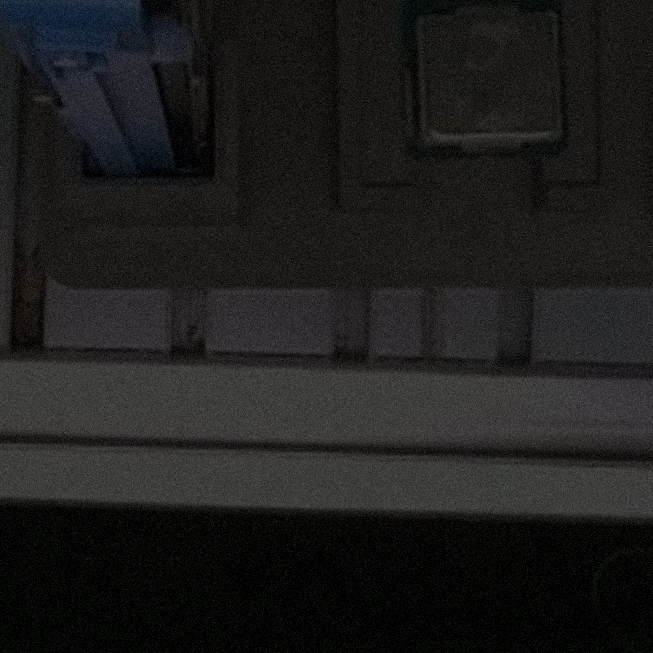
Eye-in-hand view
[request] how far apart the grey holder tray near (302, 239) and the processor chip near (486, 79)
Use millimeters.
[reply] 55 millimeters
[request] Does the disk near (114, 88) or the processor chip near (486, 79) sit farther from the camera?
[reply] the processor chip
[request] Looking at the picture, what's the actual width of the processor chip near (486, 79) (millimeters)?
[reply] 36 millimeters
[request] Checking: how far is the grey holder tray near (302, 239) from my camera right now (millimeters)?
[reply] 273 millimeters
